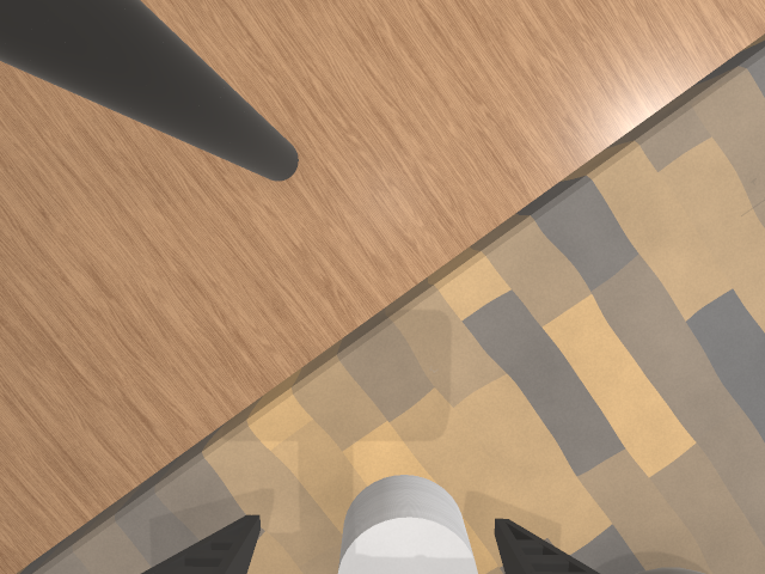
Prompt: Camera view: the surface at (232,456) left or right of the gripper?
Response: I'd say left.

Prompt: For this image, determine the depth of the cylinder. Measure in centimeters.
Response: That's 15.3cm.

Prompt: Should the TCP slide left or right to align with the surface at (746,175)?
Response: Right!

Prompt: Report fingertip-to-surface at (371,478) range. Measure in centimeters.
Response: Close to 3.9cm.

